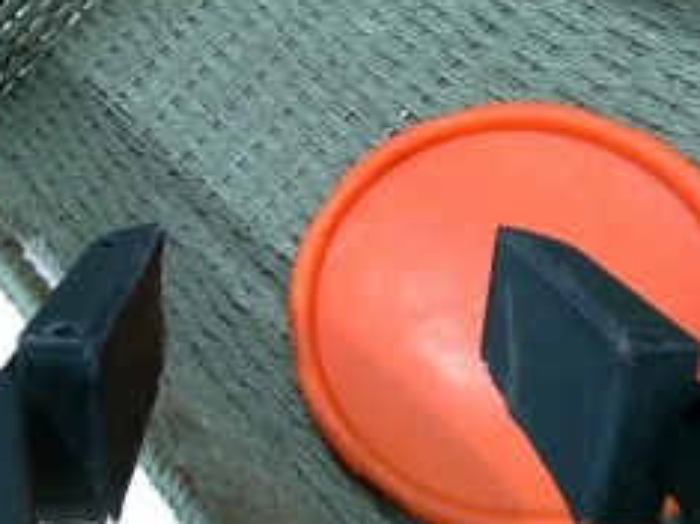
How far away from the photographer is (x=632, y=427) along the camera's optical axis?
0.250 feet

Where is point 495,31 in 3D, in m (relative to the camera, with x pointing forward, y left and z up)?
(0.284, -0.062, 0.100)

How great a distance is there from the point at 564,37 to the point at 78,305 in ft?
0.833

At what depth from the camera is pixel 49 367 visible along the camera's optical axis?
0.066 m

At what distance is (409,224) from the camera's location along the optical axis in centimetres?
24.2

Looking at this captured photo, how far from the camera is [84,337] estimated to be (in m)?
0.067

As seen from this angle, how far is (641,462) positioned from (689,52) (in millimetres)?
232

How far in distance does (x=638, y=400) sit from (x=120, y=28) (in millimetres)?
332

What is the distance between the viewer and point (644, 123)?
0.846ft

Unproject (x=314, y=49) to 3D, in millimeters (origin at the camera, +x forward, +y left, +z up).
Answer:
(301, 17, 100)

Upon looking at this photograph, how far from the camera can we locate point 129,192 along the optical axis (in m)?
0.300

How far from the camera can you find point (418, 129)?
24.5 cm

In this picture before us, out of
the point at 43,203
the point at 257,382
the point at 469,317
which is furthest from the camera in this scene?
the point at 43,203

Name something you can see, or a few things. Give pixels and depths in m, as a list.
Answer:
- orange disc (418,302): 0.235 m

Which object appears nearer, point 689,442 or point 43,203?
point 689,442

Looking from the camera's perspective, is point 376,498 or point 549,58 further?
point 549,58

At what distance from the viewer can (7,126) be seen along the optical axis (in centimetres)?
32.5

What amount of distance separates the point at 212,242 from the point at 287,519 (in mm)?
128
